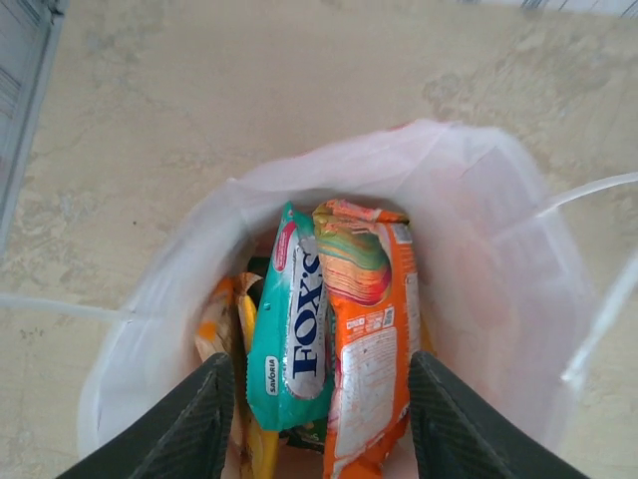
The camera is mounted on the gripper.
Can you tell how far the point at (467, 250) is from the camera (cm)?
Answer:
approx. 24.4 centimeters
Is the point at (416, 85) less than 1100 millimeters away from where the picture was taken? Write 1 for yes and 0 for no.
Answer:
1
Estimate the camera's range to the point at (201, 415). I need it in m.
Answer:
approx. 0.080 meters
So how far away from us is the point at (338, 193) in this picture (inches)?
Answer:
approx. 9.4 inches
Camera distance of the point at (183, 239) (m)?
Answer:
approx. 0.175 meters
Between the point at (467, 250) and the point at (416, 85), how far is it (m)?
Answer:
approx. 0.305 meters
